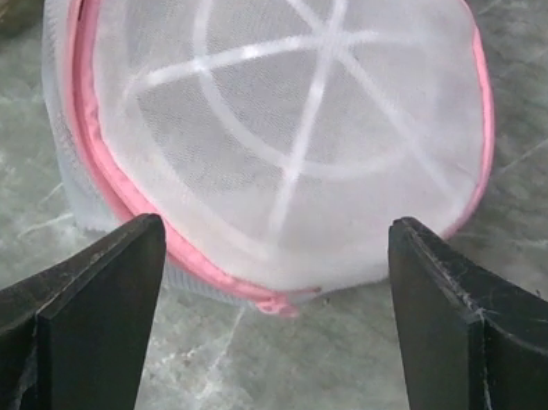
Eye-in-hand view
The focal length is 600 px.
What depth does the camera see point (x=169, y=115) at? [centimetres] approximately 19.1 centimeters
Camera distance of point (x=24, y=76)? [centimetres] approximately 34.5 centimeters
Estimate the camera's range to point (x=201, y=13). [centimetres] approximately 19.2 centimeters
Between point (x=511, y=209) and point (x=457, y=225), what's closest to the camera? point (x=457, y=225)
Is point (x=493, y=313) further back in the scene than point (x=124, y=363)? no
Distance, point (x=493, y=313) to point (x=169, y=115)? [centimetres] approximately 13.2 centimeters
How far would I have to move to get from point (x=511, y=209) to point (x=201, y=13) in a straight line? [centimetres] approximately 17.3 centimeters
